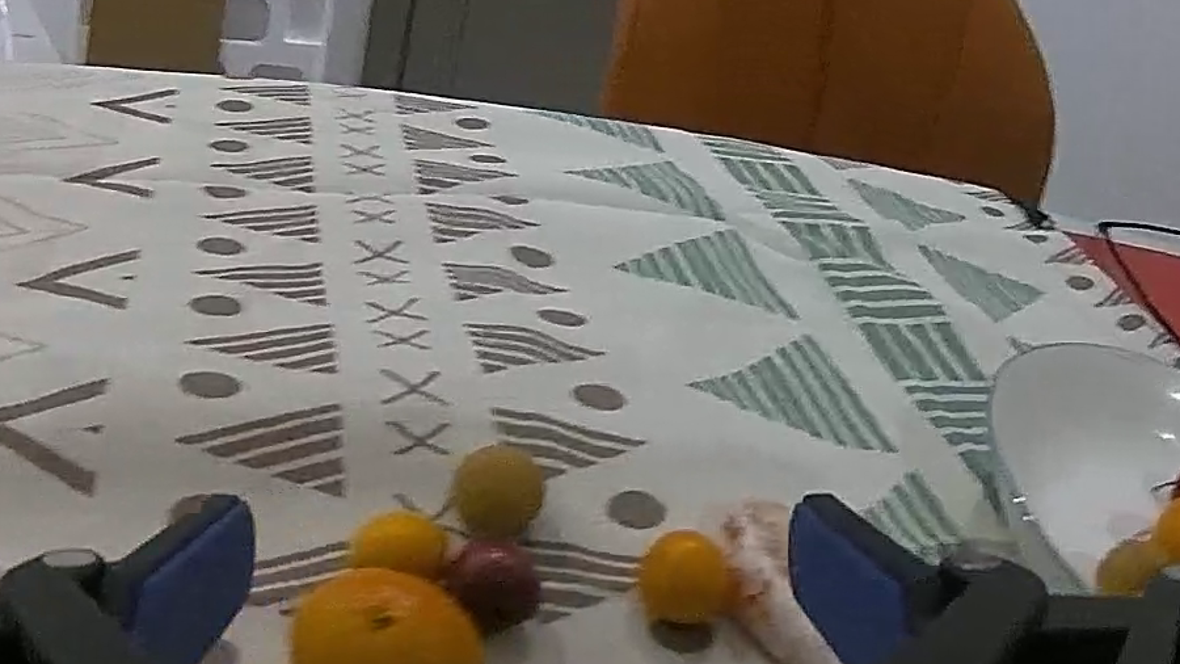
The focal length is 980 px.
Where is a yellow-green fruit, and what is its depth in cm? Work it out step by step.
Pixel: (496, 487)
Opposite edges: (451, 492), (543, 492)
Span in the image = 543 - 451 = 92 px
Physical span: about 2.5 cm
Depth = focal length * physical span / span in the image = 980 * 2.5 / 92 = 26.6 cm
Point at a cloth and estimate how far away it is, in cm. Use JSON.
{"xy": [37, 309], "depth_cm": 30.3}
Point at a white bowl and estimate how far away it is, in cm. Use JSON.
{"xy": [1094, 428], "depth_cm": 34.3}
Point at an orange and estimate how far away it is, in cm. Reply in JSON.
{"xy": [387, 659], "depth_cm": 18.8}
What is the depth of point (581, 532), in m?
0.28
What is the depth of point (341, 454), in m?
0.28
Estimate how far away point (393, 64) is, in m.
1.74
